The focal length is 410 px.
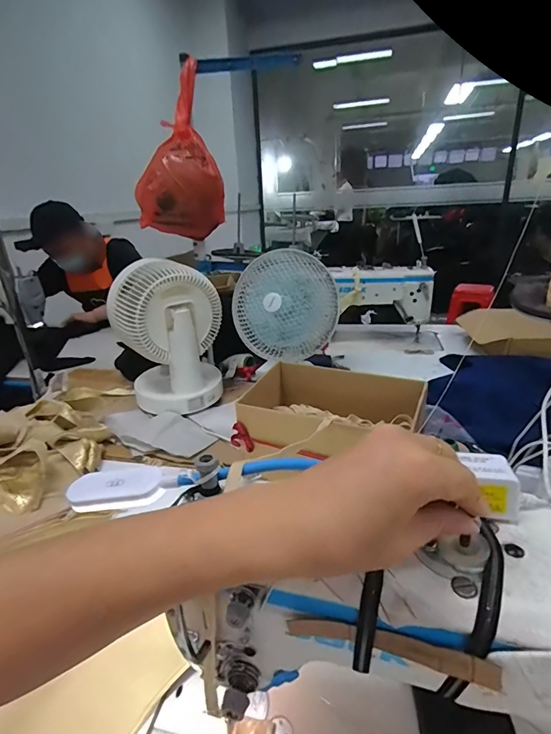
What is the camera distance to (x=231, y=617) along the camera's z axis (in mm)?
241

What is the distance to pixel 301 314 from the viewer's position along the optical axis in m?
0.762

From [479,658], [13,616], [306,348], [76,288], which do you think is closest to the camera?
[13,616]

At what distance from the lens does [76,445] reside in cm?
73.5

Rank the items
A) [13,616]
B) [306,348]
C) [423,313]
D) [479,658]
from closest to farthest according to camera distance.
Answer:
[13,616] → [479,658] → [306,348] → [423,313]

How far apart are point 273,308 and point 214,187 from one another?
0.309 meters

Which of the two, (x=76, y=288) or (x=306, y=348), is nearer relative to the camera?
(x=306, y=348)

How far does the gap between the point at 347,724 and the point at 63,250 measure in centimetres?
177.6

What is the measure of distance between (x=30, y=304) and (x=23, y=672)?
1.482 meters

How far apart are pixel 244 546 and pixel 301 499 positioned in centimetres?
3.5

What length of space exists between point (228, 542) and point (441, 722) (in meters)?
0.416

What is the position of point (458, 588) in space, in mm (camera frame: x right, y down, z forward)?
(104, 126, 232)

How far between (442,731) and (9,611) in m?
0.456

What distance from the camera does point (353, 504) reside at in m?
0.195

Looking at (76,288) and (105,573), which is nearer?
(105,573)

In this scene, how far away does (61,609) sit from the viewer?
18.4 centimetres

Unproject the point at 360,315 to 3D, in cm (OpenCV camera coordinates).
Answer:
(36.3, -21.9, 173.1)

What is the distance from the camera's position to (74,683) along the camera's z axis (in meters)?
0.391

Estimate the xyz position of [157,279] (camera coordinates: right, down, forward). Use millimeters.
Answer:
(-232, -171, 801)

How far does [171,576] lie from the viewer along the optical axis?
0.622 ft

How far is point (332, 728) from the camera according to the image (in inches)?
13.95

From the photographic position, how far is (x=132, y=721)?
1.200 ft

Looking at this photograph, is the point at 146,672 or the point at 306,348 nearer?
the point at 146,672
